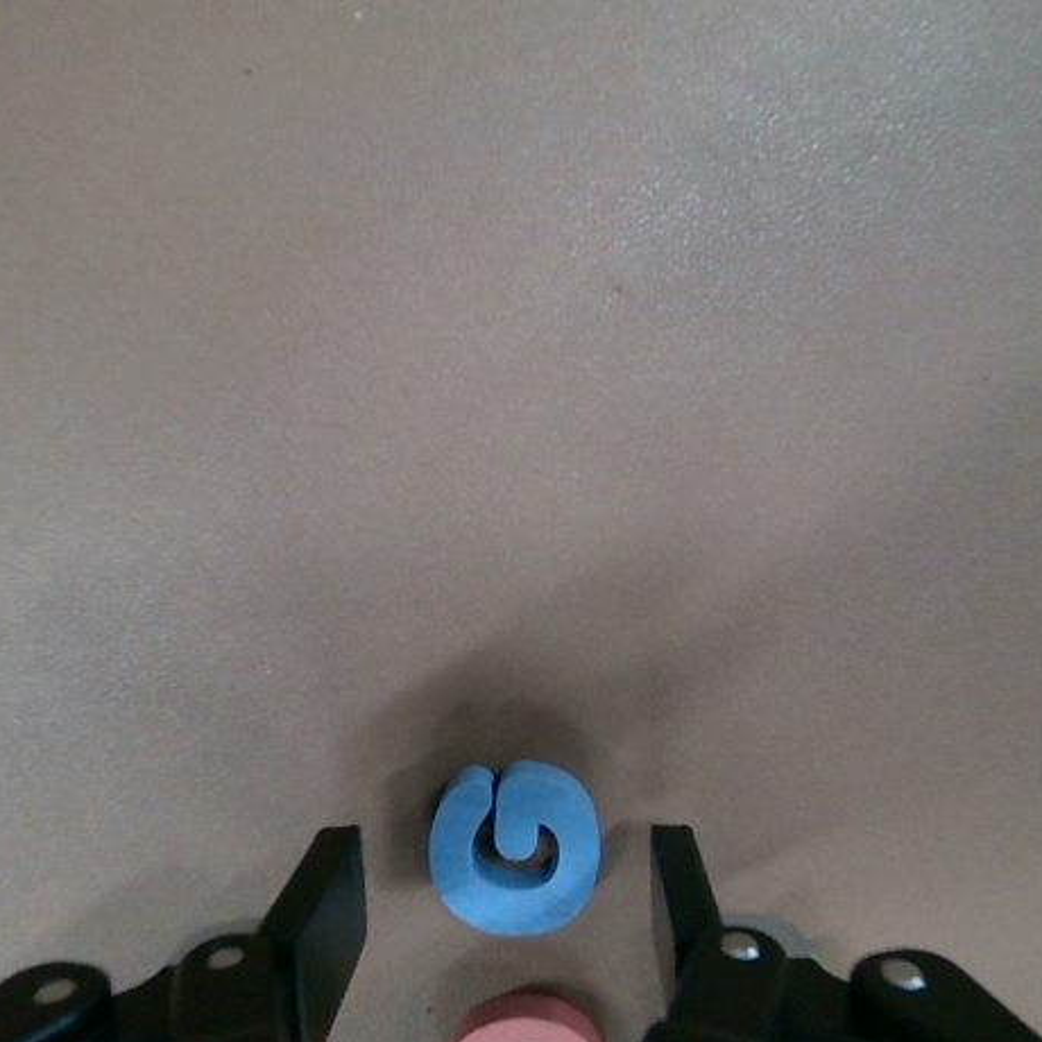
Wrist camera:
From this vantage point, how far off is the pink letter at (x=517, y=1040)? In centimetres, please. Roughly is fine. around 16 centimetres
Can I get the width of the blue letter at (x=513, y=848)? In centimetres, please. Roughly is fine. around 3 centimetres
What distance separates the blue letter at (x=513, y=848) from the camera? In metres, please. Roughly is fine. around 0.16 metres
